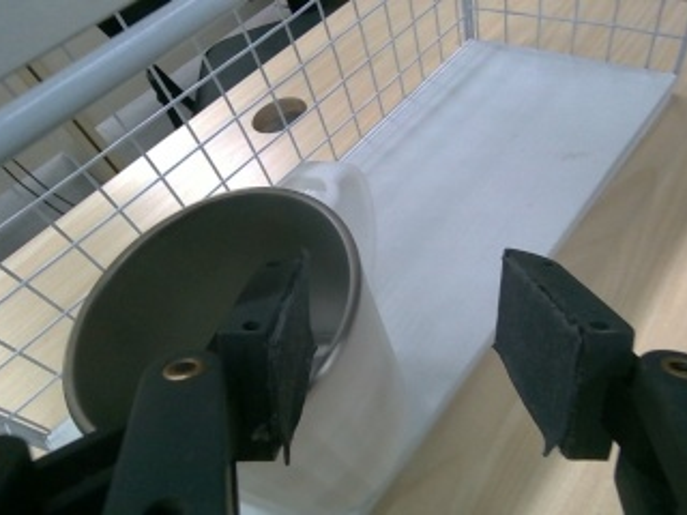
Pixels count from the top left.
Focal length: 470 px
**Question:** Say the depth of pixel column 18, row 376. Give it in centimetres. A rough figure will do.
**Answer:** 29 centimetres, roughly.

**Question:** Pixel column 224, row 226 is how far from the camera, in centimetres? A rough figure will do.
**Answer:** 16 centimetres or so.

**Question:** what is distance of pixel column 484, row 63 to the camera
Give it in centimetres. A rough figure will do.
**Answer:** About 33 centimetres.

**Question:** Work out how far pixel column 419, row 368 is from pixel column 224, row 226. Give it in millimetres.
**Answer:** 107 millimetres or so.

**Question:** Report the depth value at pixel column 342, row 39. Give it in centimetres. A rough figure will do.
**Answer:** It's 44 centimetres away.

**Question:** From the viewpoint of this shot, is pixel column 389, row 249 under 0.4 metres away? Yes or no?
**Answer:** Yes.

